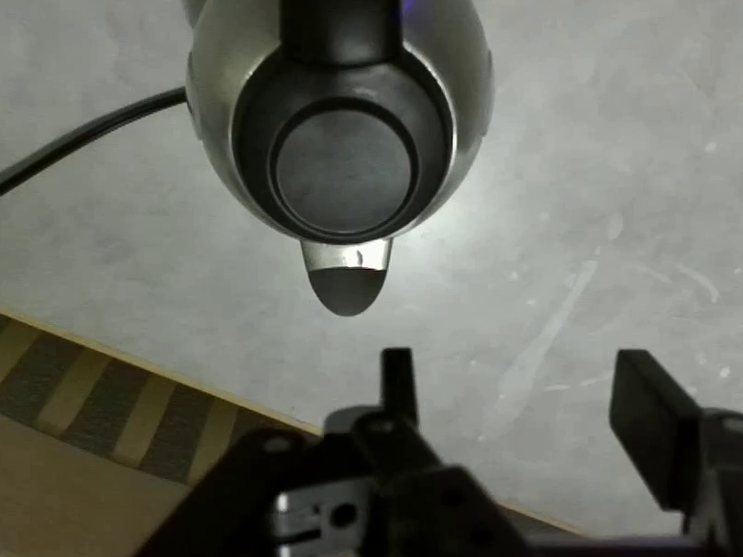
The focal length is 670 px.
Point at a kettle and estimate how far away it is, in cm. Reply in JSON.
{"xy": [338, 66], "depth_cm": 23.9}
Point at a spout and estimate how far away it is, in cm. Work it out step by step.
Position in the image: (346, 266)
Edges: (309, 279), (384, 277)
Apparent span = √((384 - 309)² + (279 - 277)²) = 75 px
Real span ≈ 3.4 cm
Depth = focal length × real span / apparent span = 670 × 3.4 / 75 = 30.4 cm
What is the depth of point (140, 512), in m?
0.534
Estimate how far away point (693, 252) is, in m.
0.548
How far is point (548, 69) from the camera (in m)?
0.468
